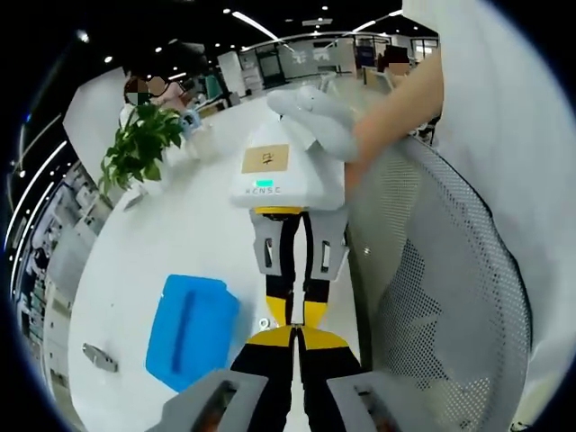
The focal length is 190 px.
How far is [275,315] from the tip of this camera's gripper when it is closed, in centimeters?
6.7

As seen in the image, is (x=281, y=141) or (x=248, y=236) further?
(x=248, y=236)

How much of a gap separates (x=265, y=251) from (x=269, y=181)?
9.0 cm

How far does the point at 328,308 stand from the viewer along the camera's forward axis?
9.15 inches

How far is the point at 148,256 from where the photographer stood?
368 millimetres

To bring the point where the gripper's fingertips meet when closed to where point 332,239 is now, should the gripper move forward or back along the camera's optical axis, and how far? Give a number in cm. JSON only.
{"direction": "forward", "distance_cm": 3.5}

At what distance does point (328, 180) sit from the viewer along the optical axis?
10.2 cm

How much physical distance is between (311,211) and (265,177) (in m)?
0.067

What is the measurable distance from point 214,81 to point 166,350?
74.80 inches

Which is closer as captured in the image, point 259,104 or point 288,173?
point 288,173

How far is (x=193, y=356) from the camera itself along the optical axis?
0.211 m

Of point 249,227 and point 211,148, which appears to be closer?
point 249,227

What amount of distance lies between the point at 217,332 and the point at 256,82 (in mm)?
5710

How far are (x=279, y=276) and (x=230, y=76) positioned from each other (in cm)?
546.0

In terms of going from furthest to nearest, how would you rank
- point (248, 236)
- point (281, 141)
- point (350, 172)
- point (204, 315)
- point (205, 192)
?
1. point (205, 192)
2. point (248, 236)
3. point (204, 315)
4. point (350, 172)
5. point (281, 141)

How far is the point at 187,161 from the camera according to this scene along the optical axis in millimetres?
677

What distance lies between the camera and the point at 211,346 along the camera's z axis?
221 millimetres

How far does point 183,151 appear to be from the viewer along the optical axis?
80.6 cm

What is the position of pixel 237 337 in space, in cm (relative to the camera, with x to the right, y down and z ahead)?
(-8.6, 14.6, 22.7)

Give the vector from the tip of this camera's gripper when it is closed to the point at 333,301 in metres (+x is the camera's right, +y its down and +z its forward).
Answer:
(0.042, 0.031, 0.121)

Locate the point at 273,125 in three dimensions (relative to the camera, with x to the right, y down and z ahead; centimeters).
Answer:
(-1.3, -5.7, 8.8)

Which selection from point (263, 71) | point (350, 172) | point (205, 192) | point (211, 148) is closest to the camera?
point (350, 172)

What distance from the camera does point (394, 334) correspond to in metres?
0.192

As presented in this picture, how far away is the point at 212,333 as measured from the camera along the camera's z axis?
233 mm

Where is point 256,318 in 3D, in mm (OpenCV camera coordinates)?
(-59, 118, 242)

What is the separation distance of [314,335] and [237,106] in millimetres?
1655

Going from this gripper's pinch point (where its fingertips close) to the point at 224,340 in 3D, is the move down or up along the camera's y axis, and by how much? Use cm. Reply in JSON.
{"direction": "down", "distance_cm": 8.3}
